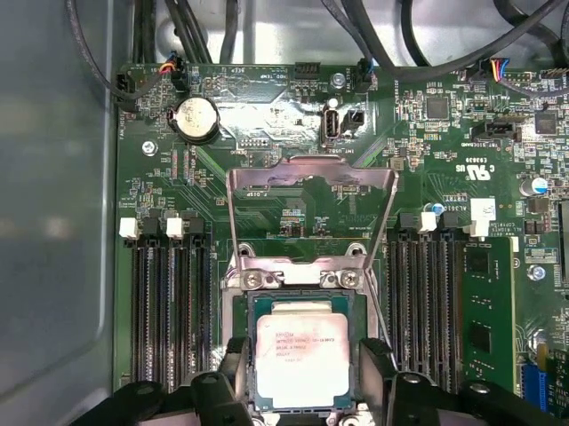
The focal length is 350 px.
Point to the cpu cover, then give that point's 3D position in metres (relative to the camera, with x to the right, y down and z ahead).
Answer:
(312, 166), at (0.015, -0.025, 0.176)

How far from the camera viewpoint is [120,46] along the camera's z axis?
17.9cm

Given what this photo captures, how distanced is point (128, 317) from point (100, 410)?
8.0cm

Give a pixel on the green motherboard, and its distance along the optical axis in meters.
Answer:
(268, 142), 0.177 meters

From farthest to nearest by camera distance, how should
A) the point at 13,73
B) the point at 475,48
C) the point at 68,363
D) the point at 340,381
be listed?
the point at 475,48
the point at 340,381
the point at 68,363
the point at 13,73

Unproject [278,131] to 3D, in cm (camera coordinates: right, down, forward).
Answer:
(-0.2, -4.3, 17.8)

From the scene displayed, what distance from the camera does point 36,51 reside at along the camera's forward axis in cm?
11.8

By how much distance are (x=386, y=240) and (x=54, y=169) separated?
0.15 metres

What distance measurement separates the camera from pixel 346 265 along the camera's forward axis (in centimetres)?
17.2

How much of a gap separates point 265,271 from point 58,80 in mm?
115

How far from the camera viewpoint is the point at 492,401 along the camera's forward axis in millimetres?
98

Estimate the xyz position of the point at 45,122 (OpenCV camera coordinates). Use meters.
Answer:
(-0.084, -0.033, 0.123)

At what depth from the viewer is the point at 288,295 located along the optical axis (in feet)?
0.55

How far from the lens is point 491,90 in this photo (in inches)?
7.23

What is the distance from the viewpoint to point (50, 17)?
126mm

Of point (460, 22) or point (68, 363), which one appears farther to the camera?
point (460, 22)

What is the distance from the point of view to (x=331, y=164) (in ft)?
0.57

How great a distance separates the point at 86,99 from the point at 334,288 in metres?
0.14

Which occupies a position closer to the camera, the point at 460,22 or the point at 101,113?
the point at 101,113
